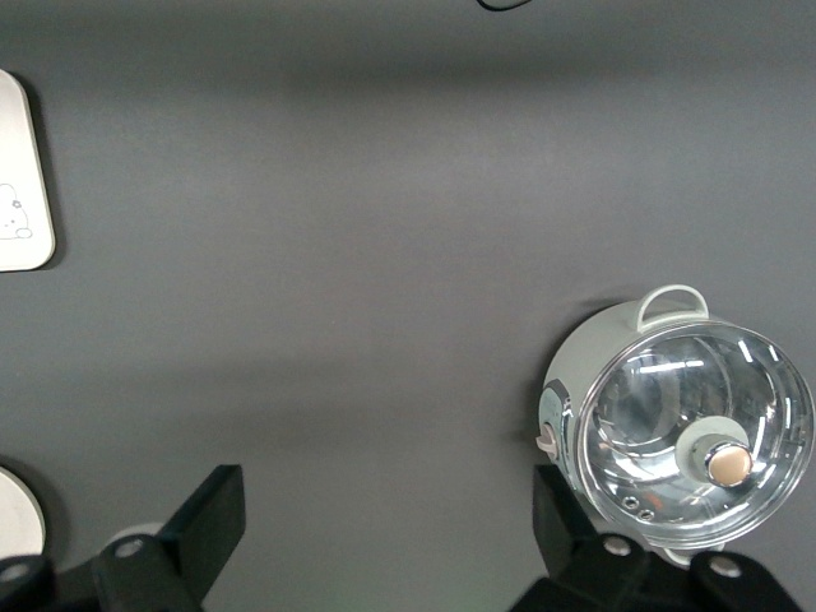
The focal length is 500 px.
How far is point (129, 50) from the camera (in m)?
0.542
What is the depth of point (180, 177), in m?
0.567
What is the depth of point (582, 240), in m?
0.593
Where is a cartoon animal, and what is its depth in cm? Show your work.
Location: (13, 216)
Edges: (15, 193), (15, 237)
Span in the image = 237 - 193 = 44 px
Actual span: about 5.1 cm
Depth = focal length * actual span / span in the image = 500 * 5.1 / 44 = 58.0 cm
